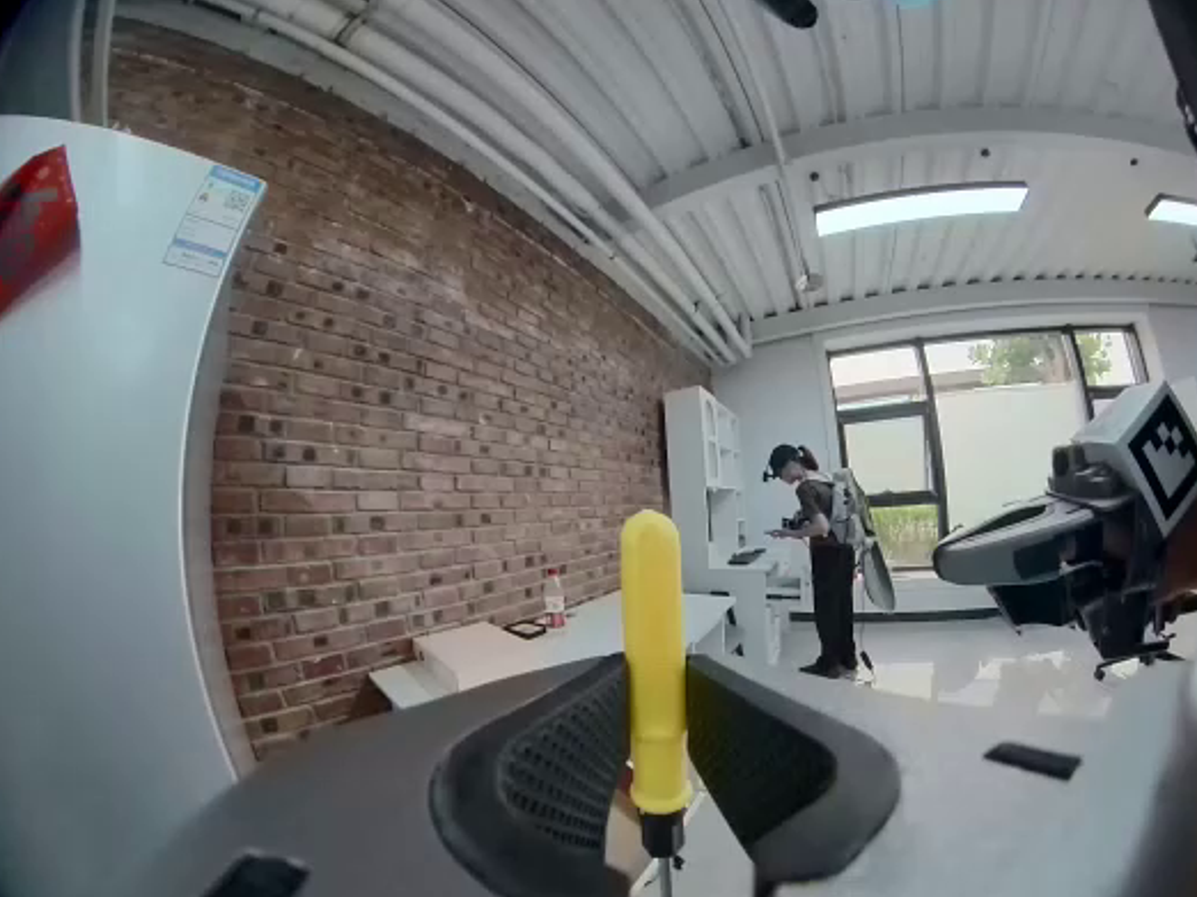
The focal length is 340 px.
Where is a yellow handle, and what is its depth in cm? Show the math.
Pixel: (652, 537)
Edge pixels: (627, 664), (685, 661)
Apparent size = √((685 − 627)² + (664 − 661)²) = 58 px
True size ≈ 1.7 cm
Depth = focal length × true size ÷ apparent size = 340 × 1.7 ÷ 58 = 10.0 cm
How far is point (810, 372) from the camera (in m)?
2.915
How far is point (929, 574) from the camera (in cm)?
246.2
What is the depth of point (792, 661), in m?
2.142
